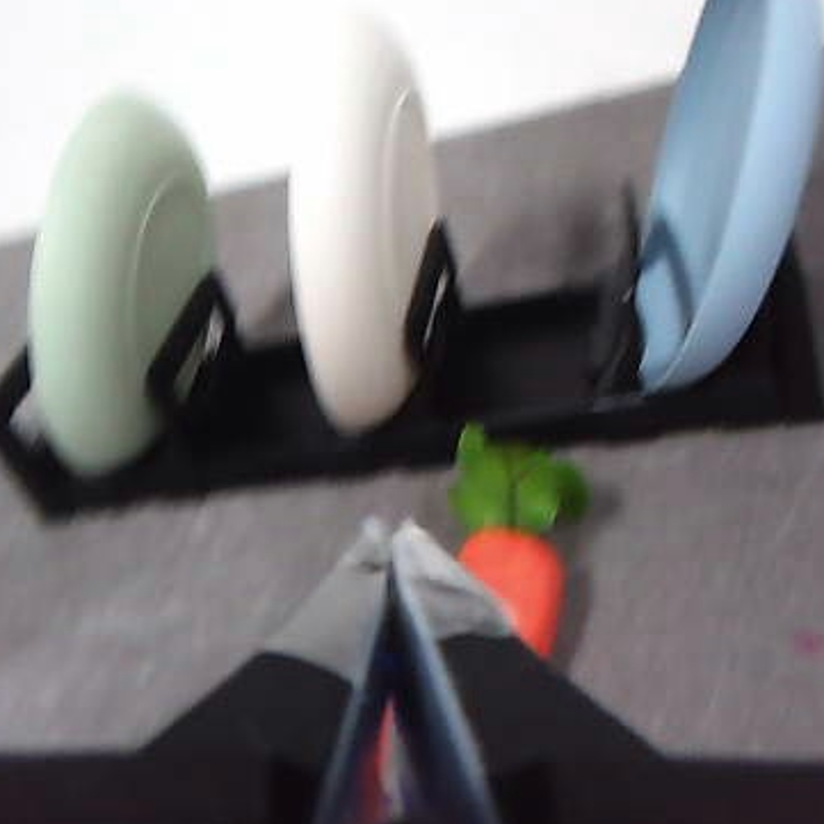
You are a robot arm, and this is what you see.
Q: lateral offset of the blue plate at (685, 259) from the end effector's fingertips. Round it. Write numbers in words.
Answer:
right by fourteen centimetres
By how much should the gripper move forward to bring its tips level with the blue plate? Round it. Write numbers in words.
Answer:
thirty-five centimetres
